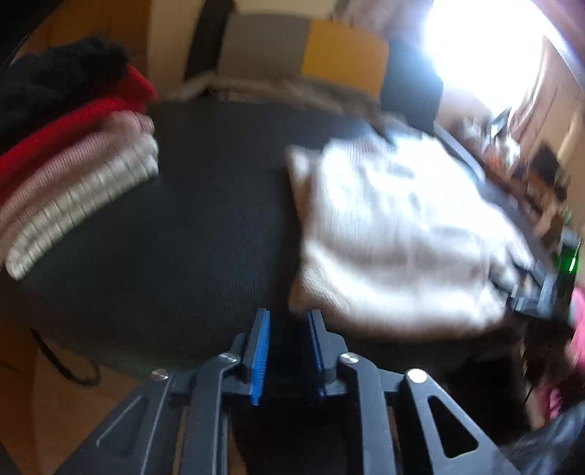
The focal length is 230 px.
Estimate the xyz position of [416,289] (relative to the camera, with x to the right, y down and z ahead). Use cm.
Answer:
(10.2, 2.9, 15.6)

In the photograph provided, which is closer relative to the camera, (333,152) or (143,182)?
(143,182)

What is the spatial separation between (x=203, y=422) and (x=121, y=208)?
0.235 meters

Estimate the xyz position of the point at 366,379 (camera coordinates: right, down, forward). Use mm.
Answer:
(26, 42, 62)

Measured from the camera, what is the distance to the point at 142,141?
0.185 m

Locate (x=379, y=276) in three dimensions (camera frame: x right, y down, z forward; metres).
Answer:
(0.070, 0.018, 0.161)

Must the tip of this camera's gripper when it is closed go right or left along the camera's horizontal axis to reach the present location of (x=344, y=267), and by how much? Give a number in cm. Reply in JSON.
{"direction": "right", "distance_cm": 4.1}

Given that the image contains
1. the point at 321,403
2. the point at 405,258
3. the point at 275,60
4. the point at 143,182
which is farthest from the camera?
the point at 275,60

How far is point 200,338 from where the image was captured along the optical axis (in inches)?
5.48

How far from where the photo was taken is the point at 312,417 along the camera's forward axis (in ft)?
0.379

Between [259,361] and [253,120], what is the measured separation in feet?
1.338

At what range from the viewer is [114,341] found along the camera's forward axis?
120mm

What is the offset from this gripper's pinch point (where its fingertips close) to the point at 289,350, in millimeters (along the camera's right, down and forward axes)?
(1, 33, 13)

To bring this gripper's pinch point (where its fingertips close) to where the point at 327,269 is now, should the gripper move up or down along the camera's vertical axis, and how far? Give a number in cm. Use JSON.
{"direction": "up", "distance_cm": 2.3}

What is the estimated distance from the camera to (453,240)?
0.191m

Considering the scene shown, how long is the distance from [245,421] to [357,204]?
196 millimetres

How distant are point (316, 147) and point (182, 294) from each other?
0.293m

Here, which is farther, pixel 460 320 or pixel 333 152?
pixel 333 152

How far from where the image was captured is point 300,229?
8.42 inches

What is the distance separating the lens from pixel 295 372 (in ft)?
0.440

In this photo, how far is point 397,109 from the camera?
0.845m

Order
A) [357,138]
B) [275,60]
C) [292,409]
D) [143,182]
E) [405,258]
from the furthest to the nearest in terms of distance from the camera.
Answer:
[275,60] > [357,138] > [143,182] > [405,258] > [292,409]

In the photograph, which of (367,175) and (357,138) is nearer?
(367,175)

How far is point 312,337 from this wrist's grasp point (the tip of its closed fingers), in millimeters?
40

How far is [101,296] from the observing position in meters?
0.136

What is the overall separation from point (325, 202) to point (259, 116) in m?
0.315

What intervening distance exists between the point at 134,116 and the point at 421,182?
0.353m
